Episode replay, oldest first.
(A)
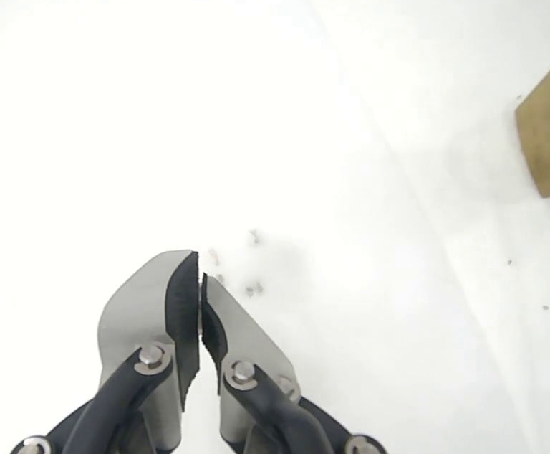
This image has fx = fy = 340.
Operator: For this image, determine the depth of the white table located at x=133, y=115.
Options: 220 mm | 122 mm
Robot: 220 mm
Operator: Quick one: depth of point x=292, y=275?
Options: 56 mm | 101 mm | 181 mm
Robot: 181 mm
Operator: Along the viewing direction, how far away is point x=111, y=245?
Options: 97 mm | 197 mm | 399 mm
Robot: 197 mm
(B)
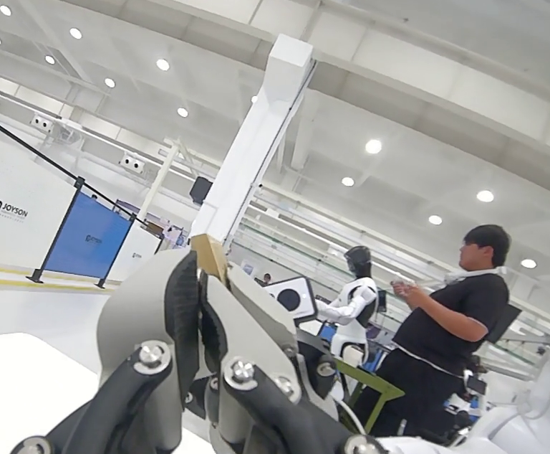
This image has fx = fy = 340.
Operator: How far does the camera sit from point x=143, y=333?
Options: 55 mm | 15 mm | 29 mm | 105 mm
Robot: 105 mm
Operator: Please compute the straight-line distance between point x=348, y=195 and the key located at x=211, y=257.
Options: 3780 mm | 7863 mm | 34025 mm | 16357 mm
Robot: 7863 mm
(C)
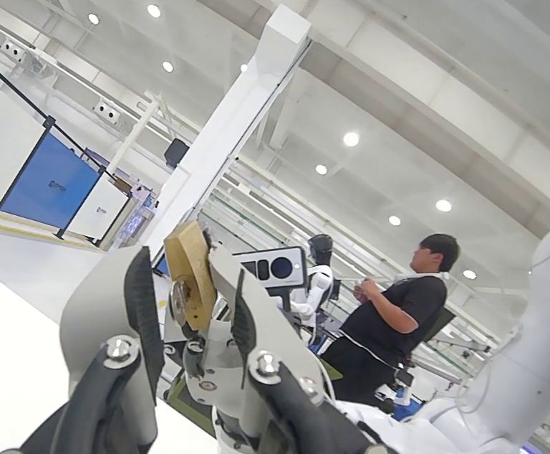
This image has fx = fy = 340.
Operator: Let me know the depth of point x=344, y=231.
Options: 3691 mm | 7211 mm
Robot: 7211 mm
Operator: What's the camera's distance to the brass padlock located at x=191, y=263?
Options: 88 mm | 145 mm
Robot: 145 mm
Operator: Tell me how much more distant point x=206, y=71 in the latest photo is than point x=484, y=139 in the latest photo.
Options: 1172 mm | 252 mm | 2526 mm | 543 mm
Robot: 1172 mm
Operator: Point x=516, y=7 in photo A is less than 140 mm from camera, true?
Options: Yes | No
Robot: No
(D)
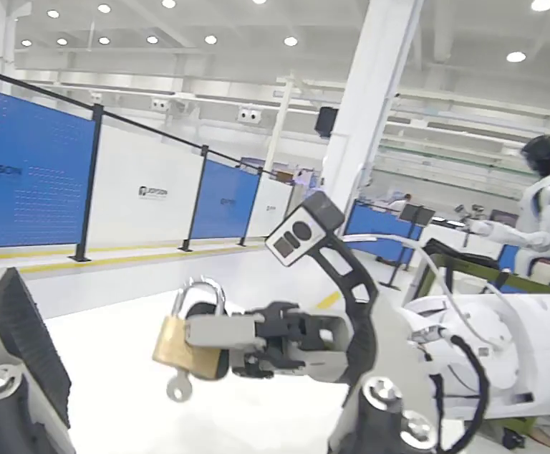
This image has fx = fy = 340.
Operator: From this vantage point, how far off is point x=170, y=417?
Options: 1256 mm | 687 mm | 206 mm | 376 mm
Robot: 376 mm
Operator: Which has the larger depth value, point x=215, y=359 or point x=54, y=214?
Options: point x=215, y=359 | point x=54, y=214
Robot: point x=54, y=214
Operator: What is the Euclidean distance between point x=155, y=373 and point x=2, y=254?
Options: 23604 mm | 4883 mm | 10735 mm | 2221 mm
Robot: 2221 mm
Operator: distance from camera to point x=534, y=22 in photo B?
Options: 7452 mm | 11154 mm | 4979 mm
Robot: 4979 mm
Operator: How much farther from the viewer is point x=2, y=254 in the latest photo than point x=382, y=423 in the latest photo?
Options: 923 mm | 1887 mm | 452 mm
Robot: 1887 mm
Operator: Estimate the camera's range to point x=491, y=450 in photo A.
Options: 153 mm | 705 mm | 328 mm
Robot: 153 mm
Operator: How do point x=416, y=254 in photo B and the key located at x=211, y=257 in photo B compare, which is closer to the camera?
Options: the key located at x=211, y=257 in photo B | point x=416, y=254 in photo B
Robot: the key located at x=211, y=257 in photo B
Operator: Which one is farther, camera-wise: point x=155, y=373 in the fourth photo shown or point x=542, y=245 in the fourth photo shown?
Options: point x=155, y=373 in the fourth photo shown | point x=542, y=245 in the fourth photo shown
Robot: point x=542, y=245 in the fourth photo shown
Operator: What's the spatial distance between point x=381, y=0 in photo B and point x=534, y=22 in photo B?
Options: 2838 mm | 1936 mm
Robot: 1936 mm
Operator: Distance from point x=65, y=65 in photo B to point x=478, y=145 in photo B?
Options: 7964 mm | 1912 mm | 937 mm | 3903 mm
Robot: 7964 mm
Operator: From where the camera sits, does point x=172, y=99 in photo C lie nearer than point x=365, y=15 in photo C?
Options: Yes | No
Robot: No
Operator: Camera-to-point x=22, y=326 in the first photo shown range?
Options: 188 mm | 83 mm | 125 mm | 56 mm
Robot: 188 mm
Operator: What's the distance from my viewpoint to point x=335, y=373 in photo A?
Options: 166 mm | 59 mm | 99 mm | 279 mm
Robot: 166 mm
